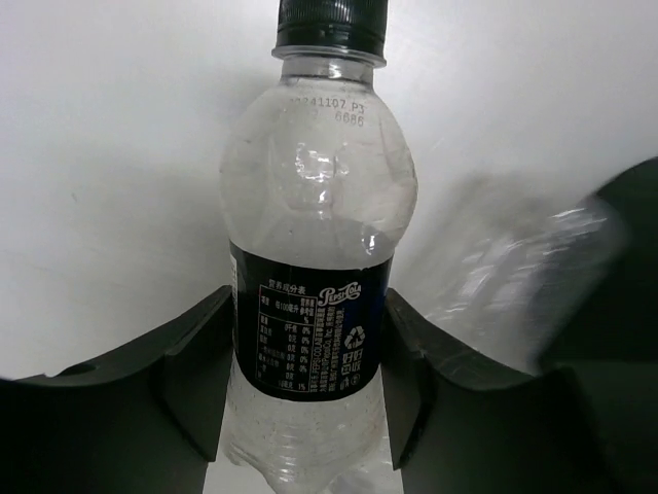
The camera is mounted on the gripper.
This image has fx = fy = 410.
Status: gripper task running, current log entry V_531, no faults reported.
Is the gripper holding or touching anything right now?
Yes, its two black fingers are closed around the labelled part of a clear plastic bottle.
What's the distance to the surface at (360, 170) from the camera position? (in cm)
10.0 cm
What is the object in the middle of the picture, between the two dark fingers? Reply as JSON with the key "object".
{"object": "clear plastic bottle"}
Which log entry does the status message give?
Log entry V_531
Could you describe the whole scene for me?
Two black gripper fingers come in from the lower left and right and meet at a clear plastic bottle with a black cap and a dark printed label. Behind it is a plain, pale surface. On the right there is a blurry, see-through shape next to something dark.
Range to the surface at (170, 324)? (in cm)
10.5 cm
